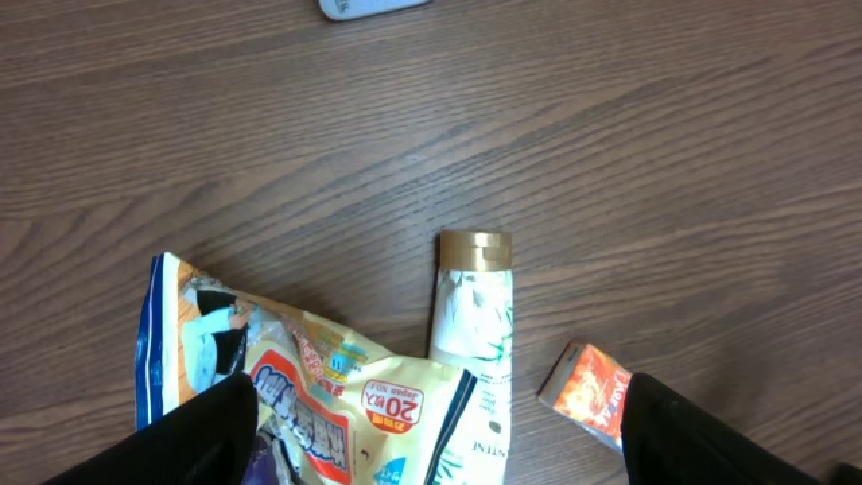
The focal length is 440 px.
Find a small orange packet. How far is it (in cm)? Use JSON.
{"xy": [585, 388], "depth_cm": 30.2}
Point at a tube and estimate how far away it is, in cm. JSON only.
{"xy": [472, 330], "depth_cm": 28.0}
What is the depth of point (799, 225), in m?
0.359
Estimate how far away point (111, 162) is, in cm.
29.7
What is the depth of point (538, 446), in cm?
32.7
